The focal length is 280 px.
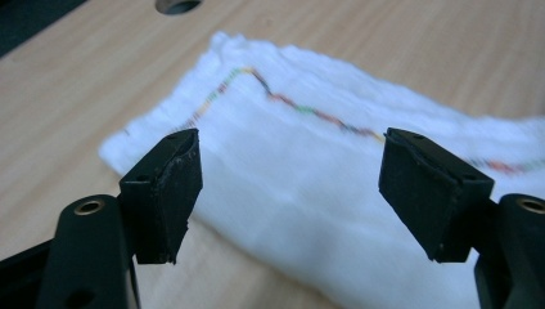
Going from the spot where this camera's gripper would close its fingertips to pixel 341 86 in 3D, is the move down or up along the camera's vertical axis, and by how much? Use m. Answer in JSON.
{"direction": "up", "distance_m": 0.052}

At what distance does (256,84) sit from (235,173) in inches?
2.92

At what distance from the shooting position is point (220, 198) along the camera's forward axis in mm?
170

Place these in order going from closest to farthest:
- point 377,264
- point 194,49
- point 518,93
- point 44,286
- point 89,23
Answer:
point 44,286 → point 377,264 → point 518,93 → point 194,49 → point 89,23

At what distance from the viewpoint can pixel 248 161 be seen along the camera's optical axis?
0.181 meters

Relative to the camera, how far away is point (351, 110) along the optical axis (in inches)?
7.64

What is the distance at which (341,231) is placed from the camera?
155mm

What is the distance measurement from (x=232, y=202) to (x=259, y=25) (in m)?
0.162

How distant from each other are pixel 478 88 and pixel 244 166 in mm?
173

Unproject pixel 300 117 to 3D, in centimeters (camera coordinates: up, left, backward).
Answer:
(2.6, -1.9, -19.4)

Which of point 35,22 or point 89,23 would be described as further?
point 35,22

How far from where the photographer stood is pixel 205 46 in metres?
0.237

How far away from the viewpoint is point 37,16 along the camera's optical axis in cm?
140.9

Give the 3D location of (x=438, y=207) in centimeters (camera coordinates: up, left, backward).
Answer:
(-1.3, -4.1, -6.8)

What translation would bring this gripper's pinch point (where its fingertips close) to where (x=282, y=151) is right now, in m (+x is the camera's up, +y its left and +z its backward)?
(0.004, 0.004, -0.071)

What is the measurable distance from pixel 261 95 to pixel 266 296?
0.133 meters

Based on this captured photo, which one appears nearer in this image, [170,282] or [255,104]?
[170,282]

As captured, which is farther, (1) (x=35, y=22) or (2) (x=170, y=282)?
(1) (x=35, y=22)

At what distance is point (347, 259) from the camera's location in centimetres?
14.8

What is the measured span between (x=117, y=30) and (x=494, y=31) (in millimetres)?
322

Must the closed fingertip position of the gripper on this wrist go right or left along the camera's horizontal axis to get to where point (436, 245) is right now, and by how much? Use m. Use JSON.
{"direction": "right", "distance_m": 0.032}

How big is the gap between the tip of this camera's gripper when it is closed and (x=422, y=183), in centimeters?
4.9

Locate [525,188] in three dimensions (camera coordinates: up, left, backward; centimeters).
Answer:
(-1.9, -14.5, -15.9)

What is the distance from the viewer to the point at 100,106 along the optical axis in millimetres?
213

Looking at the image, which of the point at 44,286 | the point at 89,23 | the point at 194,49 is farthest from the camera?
the point at 89,23

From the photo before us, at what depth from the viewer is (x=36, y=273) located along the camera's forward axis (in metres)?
0.062

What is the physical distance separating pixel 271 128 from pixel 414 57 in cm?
12.5
